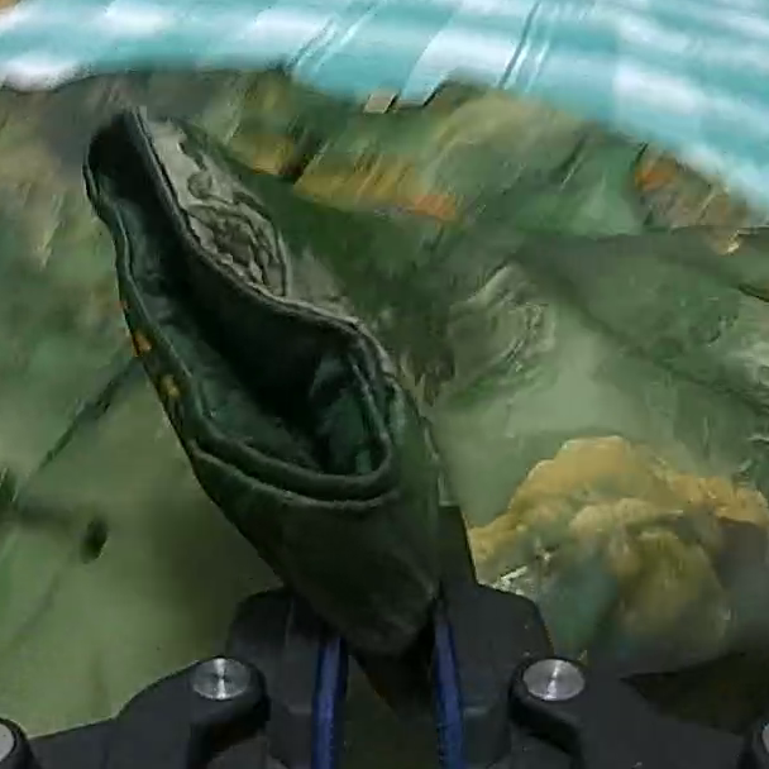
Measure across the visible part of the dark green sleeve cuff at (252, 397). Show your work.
Physical size ≈ 2.6 cm
Edge pixels: (186, 453), (352, 316)
Size in pixels = √((352 - 186)² + (453 - 316)²) = 215 px
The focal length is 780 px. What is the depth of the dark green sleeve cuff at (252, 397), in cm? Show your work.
Depth = focal length × physical size / size in pixels = 780 × 2.6 / 215 = 9.4 cm
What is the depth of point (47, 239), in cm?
35.7
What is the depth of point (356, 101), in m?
0.50
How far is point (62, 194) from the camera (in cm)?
39.1
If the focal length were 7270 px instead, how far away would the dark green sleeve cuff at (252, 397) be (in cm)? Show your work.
Depth = focal length × physical size / size in pixels = 7270 × 2.6 / 215 = 87.9 cm
